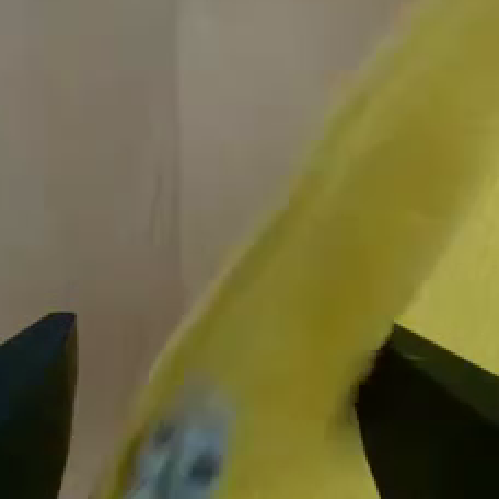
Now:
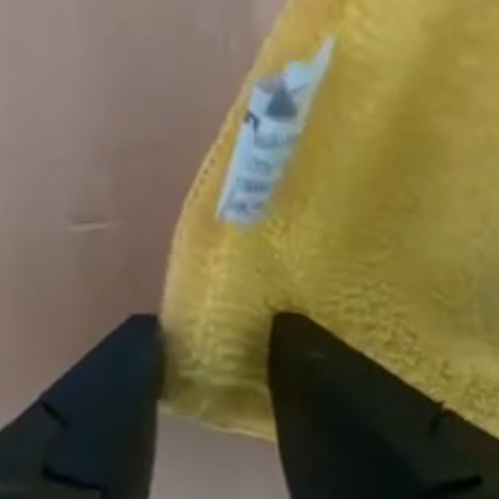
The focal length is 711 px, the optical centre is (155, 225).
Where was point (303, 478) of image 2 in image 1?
on the gripper
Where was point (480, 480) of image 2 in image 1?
on the gripper
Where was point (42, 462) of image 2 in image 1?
on the gripper
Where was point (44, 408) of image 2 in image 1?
on the gripper
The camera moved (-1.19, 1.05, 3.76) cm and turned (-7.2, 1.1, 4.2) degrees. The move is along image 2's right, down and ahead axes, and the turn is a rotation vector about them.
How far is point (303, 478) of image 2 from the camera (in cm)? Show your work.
Match in image 1: it moves with the camera, so can't triangulate
Depth ≈ 8.9 cm
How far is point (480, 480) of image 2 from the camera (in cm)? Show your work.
Match in image 1: it moves with the camera, so can't triangulate
Depth ≈ 6.0 cm
